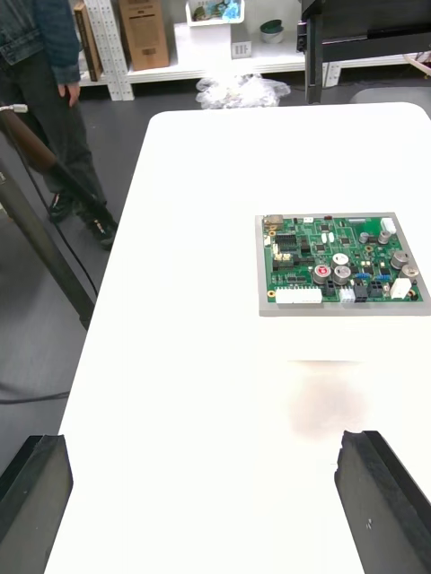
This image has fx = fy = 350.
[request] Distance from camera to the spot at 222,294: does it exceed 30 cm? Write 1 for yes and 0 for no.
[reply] 1
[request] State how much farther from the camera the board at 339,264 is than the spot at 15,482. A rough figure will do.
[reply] 35 cm
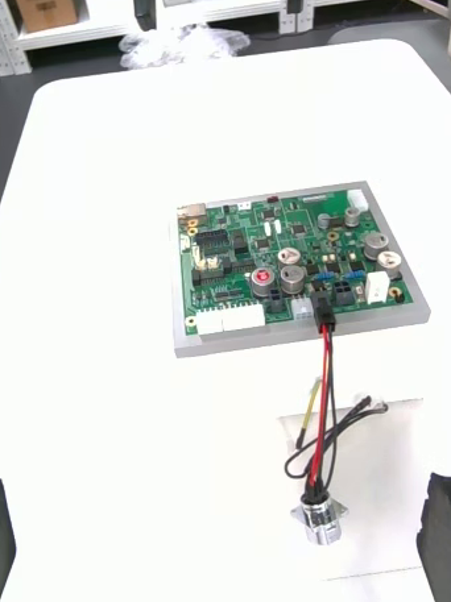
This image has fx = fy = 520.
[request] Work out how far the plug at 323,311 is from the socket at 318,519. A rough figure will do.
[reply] 17 cm
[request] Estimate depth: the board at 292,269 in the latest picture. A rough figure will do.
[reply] 41 cm
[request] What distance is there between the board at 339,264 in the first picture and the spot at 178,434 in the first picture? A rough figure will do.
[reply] 31 cm
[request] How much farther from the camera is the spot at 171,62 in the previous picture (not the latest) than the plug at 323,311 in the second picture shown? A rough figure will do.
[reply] 196 cm
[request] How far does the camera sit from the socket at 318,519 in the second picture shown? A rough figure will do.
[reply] 43 cm
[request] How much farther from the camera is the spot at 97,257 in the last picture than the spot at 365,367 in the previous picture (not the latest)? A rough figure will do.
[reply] 15 cm
